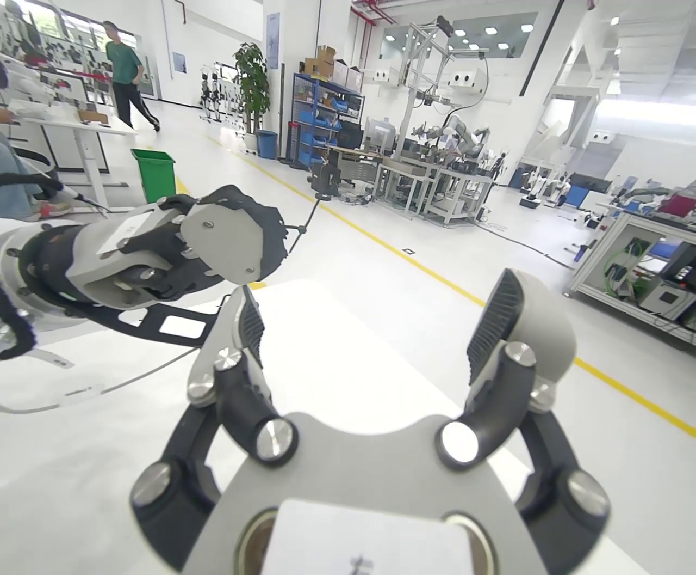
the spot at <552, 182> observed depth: 5840 mm
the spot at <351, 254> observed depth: 2352 mm
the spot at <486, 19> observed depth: 5044 mm
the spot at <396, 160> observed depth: 4070 mm
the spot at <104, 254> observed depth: 145 mm
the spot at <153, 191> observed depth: 2041 mm
